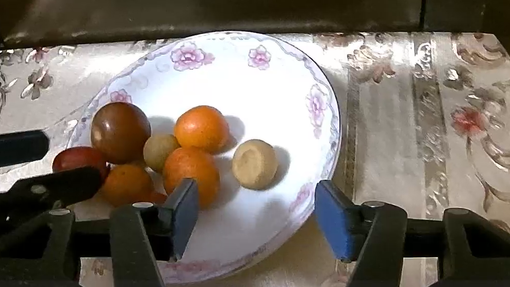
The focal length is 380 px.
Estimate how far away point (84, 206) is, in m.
0.215
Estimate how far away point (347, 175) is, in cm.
22.1
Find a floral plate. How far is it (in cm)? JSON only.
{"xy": [272, 93], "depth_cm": 25.9}
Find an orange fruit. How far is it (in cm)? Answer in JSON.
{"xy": [185, 163], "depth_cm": 20.7}
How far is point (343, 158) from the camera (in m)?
0.230
